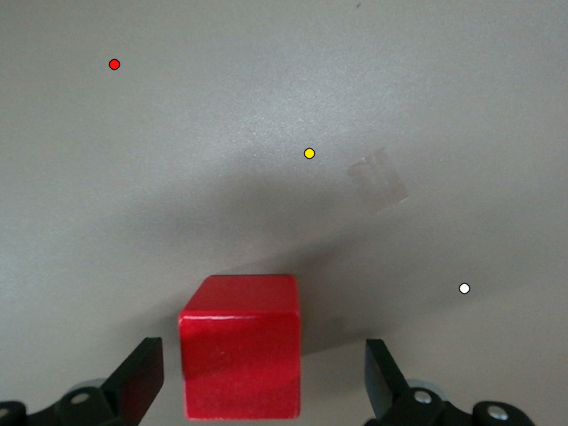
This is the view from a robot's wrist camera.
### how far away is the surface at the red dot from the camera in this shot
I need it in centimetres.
17.2

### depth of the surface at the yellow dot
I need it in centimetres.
17.8

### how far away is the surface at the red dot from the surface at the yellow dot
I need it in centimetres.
10.8

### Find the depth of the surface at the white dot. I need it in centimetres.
18.8

